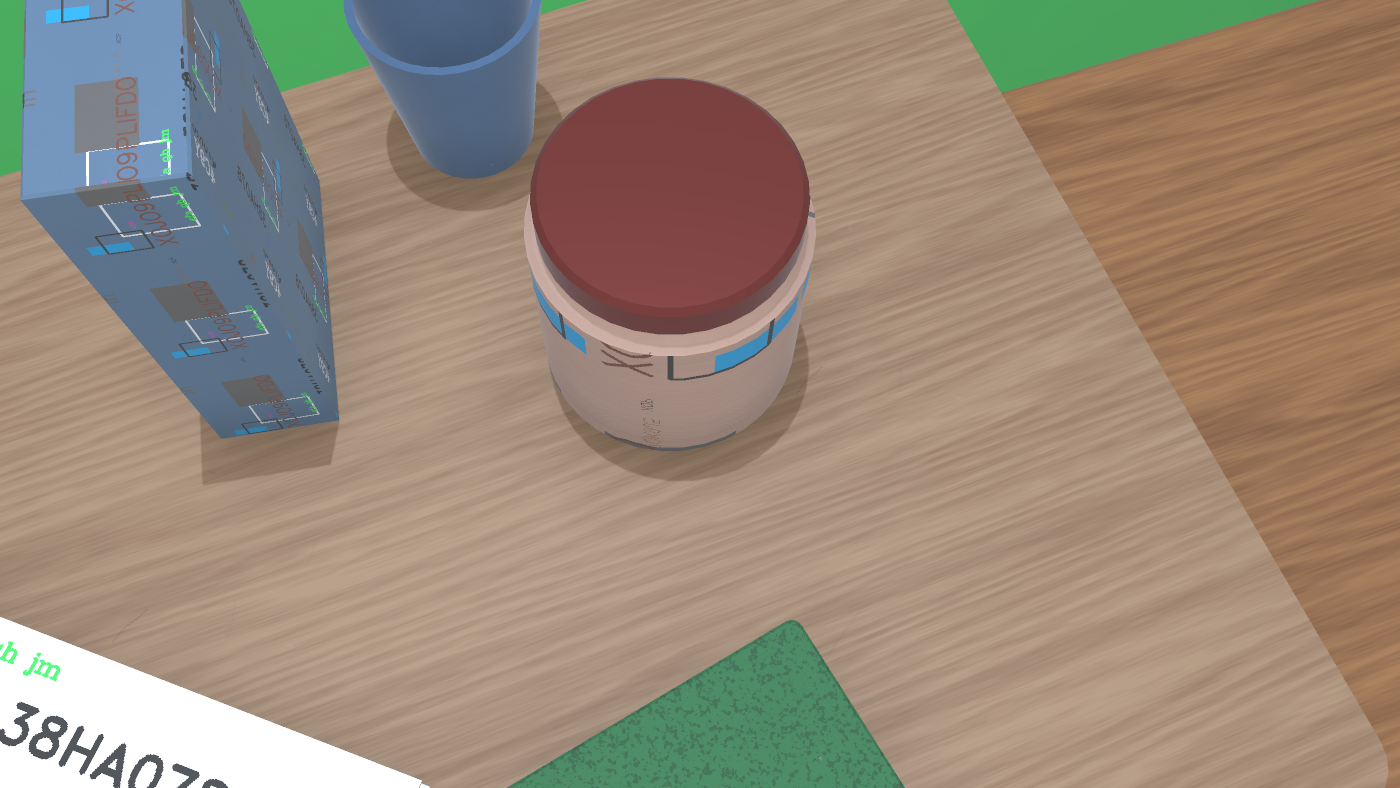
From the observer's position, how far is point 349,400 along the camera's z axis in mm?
466

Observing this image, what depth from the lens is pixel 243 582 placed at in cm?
43.9

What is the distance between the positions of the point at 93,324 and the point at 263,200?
122 millimetres

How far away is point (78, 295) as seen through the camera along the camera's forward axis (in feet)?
1.575

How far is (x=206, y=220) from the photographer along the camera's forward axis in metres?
0.338

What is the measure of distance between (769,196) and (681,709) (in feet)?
0.497

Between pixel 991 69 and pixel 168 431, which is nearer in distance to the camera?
pixel 168 431

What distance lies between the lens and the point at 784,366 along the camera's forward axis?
0.445 m

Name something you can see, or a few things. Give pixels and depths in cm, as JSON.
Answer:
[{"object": "cup", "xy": [463, 100], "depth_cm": 44.6}, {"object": "jar", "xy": [669, 260], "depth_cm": 37.4}]

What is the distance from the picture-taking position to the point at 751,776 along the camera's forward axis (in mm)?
381

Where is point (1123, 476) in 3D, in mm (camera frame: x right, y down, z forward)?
(147, 29, 460)

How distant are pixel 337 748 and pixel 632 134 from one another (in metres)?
0.205

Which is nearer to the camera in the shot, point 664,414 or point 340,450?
point 664,414

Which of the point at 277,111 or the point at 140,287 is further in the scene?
the point at 277,111

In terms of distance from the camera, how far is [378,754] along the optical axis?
16.45 inches

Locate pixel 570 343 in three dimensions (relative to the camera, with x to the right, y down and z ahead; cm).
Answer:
(-3.9, -1.5, 40.4)

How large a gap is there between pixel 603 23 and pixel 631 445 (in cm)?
18.2

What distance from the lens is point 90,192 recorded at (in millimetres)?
319
